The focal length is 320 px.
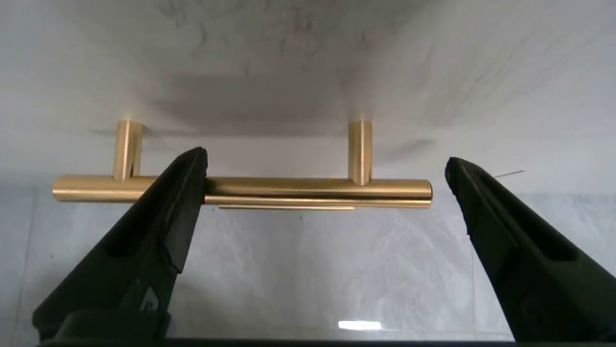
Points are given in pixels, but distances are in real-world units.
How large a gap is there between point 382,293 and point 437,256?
104mm

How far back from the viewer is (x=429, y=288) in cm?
49.5

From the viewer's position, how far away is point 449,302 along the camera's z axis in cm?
49.3

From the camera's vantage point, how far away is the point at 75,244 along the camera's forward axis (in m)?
0.51

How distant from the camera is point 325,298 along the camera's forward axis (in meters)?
0.50

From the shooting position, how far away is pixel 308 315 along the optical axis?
501mm

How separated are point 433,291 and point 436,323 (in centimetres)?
5.1

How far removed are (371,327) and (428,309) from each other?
0.312ft

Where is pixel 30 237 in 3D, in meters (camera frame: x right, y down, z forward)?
(-0.454, 0.108, 0.515)

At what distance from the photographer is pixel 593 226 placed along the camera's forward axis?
487 millimetres

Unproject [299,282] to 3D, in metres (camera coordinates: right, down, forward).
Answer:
(-0.010, 0.176, 0.501)

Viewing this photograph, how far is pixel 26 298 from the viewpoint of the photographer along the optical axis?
51.6 centimetres

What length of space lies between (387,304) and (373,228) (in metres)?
0.12

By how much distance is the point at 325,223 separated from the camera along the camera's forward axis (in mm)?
497

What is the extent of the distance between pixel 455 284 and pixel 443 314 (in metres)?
0.05

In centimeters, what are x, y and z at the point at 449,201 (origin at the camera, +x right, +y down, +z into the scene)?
(22.4, 4.7, 49.1)

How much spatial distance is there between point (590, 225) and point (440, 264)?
241 mm

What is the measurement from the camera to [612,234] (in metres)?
0.49
